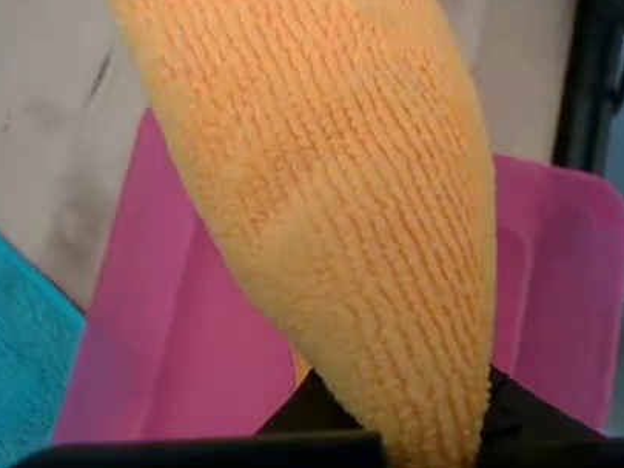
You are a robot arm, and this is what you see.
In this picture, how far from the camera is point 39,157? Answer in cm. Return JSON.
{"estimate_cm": 25.2}
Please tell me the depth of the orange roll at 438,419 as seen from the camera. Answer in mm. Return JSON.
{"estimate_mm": 62}
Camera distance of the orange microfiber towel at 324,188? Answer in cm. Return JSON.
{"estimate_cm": 7.0}
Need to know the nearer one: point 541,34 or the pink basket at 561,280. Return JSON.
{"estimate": "pink basket at 561,280"}
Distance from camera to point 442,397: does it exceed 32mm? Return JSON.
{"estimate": true}
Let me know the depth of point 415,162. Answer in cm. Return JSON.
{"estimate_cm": 7.1}
